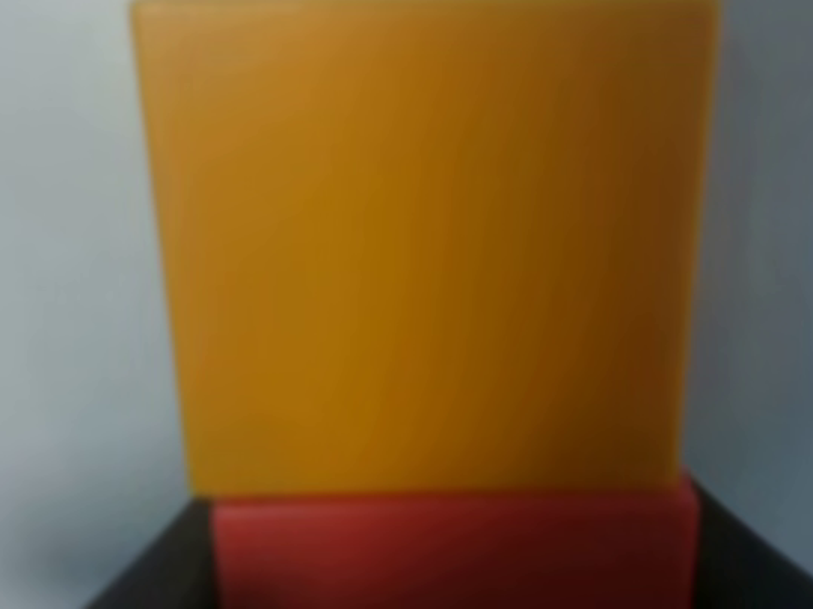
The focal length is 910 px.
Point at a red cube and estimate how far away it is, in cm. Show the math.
Position in the image: (454, 547)
Edge pixels: (214, 543), (694, 543)
Size in the image = 694 - 214 = 480 px
Real size ≈ 4.7 cm
Distance from the camera = focal length * real size / size in the image = 910 * 4.7 / 480 = 8.9 cm
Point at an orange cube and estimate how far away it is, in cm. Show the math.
Position in the image: (423, 232)
Edge pixels: (160, 232), (697, 222)
Size in the image = sqrt((697 - 160)^2 + (232 - 222)^2) = 537 px
Real size ≈ 4.7 cm
Distance from the camera = focal length * real size / size in the image = 910 * 4.7 / 537 = 8.0 cm
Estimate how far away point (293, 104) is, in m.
0.076
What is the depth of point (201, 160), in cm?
7.8
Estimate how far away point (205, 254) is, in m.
0.081
